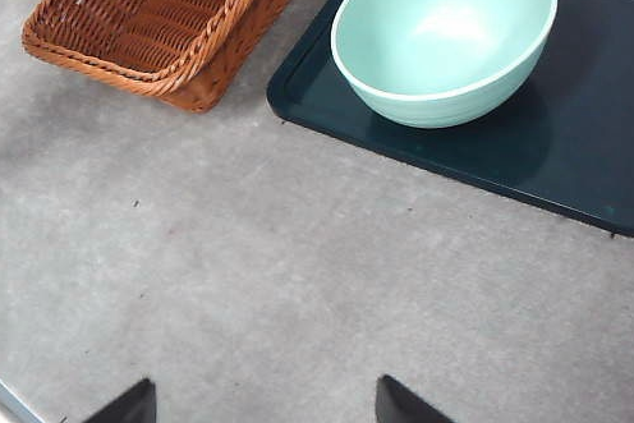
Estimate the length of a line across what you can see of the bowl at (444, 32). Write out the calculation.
True size ≈ 11.5 cm
Opposite edges: (330, 40), (546, 40)
Size in the image = 546 - 330 = 216 px
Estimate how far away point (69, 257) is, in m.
0.422
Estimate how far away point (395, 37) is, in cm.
37.4
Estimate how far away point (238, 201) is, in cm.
38.9
